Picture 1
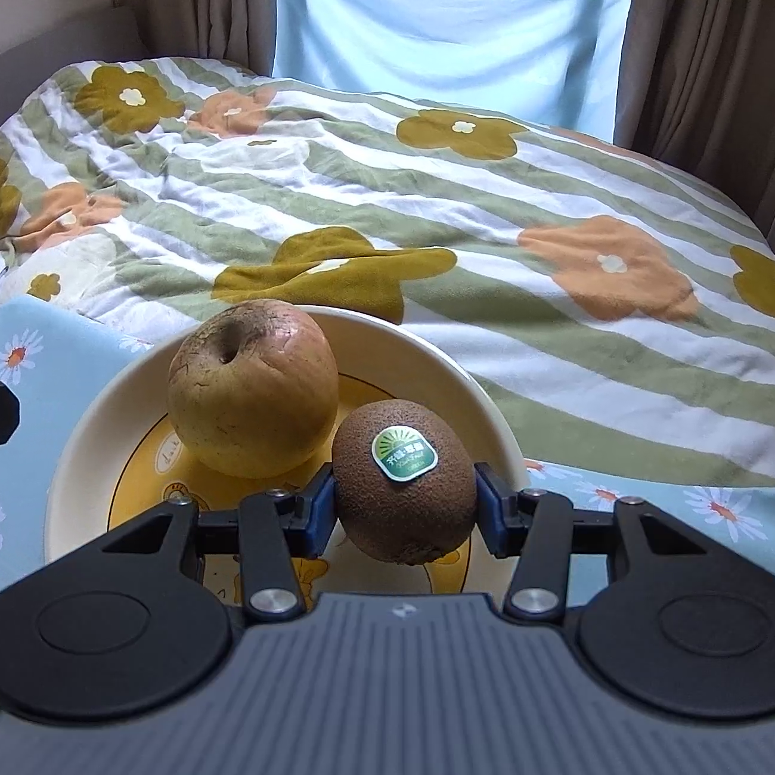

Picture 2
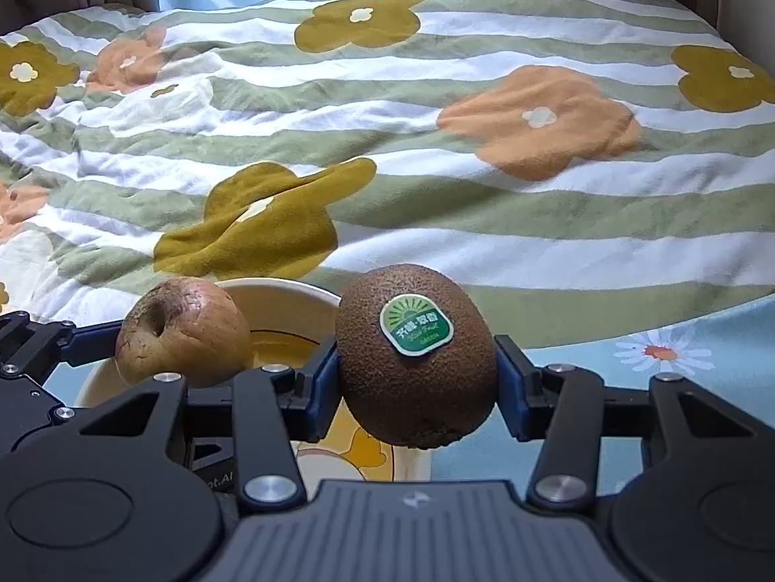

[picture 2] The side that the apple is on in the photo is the left.
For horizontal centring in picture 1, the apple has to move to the right.
